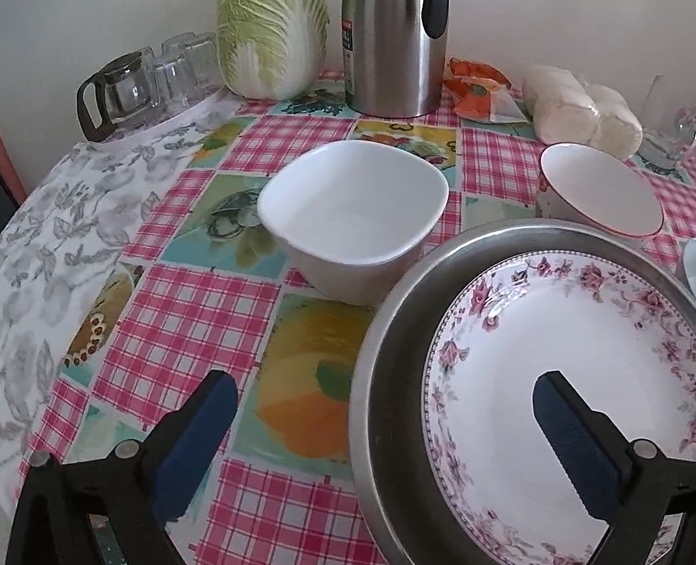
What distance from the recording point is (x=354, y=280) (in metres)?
0.198

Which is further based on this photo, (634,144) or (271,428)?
(634,144)

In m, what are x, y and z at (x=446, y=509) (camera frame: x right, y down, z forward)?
(0.034, 0.084, 0.108)

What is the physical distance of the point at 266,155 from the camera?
351 millimetres

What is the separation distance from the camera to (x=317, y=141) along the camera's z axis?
1.174 feet

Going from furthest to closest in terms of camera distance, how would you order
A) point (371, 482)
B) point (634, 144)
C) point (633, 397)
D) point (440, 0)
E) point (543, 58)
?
point (543, 58) → point (634, 144) → point (440, 0) → point (633, 397) → point (371, 482)

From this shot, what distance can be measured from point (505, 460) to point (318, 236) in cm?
20.1

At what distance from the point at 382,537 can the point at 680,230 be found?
0.408m

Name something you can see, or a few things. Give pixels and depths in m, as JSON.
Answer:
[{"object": "steel thermos jug", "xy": [393, 9], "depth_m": 0.290}, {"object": "square white bowl", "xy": [352, 217], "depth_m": 0.278}, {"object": "napa cabbage", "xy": [271, 23], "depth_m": 0.324}, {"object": "strawberry-print bowl", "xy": [598, 190], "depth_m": 0.244}, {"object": "steel pan", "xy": [384, 385], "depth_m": 0.141}, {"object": "floral-rimmed white plate", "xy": [606, 348], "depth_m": 0.169}]

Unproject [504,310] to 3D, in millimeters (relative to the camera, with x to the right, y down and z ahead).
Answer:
(84, 16, 179)

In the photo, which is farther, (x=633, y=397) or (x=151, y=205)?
(x=151, y=205)

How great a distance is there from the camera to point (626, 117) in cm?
27.9

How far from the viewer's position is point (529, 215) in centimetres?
27.9

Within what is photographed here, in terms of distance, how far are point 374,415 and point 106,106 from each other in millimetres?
573

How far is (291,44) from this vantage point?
35.2cm

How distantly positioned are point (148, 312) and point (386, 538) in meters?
0.228

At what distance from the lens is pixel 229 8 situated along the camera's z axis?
12.10 inches

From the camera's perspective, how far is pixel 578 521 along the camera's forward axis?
0.360ft
